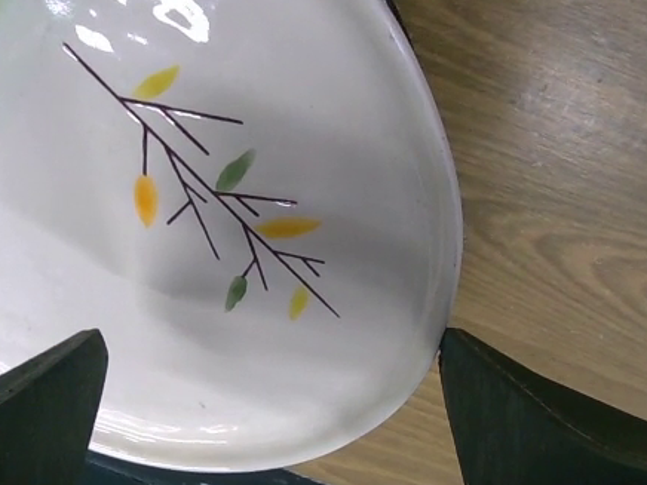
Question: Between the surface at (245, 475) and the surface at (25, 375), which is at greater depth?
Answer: surface at (245, 475)

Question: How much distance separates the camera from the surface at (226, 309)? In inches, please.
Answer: 6.5

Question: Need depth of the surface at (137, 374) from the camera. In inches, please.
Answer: 7.4

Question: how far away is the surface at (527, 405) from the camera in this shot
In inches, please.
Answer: 3.7

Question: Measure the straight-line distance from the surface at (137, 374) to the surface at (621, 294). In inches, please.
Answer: 6.5

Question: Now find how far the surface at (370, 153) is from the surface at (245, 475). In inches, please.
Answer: 9.7

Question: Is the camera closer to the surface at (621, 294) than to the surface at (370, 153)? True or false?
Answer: False

